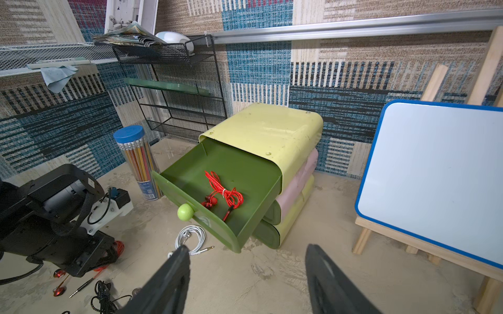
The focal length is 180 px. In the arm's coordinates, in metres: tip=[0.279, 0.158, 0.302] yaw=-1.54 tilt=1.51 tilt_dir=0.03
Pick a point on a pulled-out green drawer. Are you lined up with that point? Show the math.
Pulled-out green drawer: pixel (190, 173)
Going straight down, the gripper lands: below the picture
Offset right in the picture ≈ -0.132 m
Offset up in the picture ≈ 0.248 m
Picture right, in the arm's axes = (cos(yaw), sin(yaw)) = (cos(-1.54), sin(-1.54)) = (0.031, -1.000)
Picture up, in the arm's axes = (-sin(yaw), cos(yaw)) = (1.000, 0.031)
Move = offset right * picture right + offset up * picture up = -0.132 * (0.031, -1.000) + 0.248 * (1.000, 0.031) = (0.244, 0.140) m
Goal = tip + move = (0.279, 0.158) + (0.244, 0.140) = (0.523, 0.298) m
Distance to move = sqrt(0.244^2 + 0.140^2) = 0.281 m
Lined up (within 0.02 m)? 0.281 >= 0.02, so no
